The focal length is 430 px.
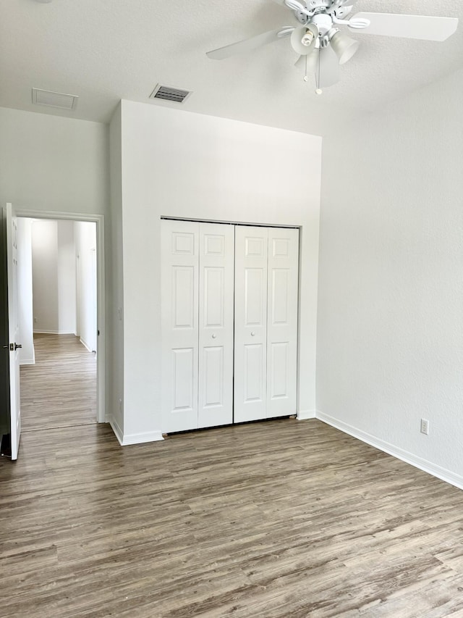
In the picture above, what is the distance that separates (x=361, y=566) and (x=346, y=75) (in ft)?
10.4

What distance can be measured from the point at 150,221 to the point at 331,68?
200 cm

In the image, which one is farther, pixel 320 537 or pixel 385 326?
pixel 385 326

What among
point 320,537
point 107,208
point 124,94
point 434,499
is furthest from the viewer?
point 107,208

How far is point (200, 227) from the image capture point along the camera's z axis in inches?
162

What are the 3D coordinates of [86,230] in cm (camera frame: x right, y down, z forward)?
(-327, -178, 961)

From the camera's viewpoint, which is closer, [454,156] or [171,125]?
[454,156]

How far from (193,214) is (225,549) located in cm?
279

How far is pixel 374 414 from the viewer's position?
3.85 metres

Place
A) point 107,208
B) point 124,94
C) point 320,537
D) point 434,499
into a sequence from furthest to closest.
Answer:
point 107,208 > point 124,94 > point 434,499 > point 320,537

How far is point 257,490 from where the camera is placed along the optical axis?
301 centimetres

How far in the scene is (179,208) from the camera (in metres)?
3.96

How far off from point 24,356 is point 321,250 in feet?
18.8

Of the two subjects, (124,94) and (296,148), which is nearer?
(124,94)

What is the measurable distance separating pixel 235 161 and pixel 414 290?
207cm

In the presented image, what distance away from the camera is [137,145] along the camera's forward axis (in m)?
3.75

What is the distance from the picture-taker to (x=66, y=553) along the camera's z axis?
2.29m

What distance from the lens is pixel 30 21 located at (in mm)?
2527

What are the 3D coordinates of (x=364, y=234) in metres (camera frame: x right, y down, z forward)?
(1.24, -0.69, 3.97)

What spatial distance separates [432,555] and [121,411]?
2.67m

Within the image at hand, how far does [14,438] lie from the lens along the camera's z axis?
3.46 meters

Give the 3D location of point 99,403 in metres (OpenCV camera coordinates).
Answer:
(-1.37, 0.99, 4.44)

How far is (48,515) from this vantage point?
105 inches
